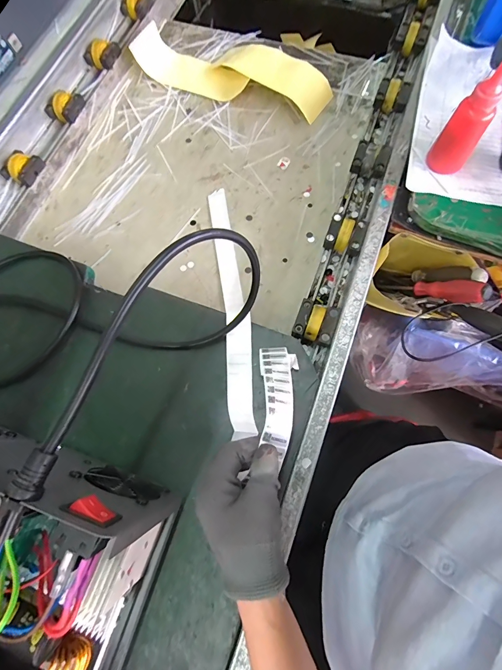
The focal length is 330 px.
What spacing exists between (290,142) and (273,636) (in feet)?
2.26

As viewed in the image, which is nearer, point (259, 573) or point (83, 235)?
point (259, 573)

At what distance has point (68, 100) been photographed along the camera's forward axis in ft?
1.96

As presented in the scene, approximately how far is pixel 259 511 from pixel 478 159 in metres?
0.54

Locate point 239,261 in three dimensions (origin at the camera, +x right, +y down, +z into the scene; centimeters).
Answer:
(-1.8, -12.0, 53.2)

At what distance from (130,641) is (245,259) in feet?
1.58

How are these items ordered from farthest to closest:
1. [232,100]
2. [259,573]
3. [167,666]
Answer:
1. [232,100]
2. [167,666]
3. [259,573]

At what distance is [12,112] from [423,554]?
2.860ft

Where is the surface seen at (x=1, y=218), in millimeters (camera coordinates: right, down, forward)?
(-420, -197, 549)

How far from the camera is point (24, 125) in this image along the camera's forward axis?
57.8cm

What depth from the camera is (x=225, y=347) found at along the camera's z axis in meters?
0.39

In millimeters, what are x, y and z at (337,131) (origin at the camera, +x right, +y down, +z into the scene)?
(160, -378, 607)

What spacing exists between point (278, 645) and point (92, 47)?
938 millimetres

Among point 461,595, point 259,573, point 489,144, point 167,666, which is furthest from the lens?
point 489,144

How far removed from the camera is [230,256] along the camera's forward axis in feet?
1.74

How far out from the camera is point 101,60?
63.8cm

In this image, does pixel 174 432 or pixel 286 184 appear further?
pixel 286 184

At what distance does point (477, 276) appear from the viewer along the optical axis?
1.422 feet

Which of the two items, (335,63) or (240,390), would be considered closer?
(240,390)

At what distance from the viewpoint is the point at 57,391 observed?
0.39 m

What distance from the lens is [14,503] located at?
0.19m

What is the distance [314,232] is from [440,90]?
278 millimetres

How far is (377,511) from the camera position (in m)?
0.35
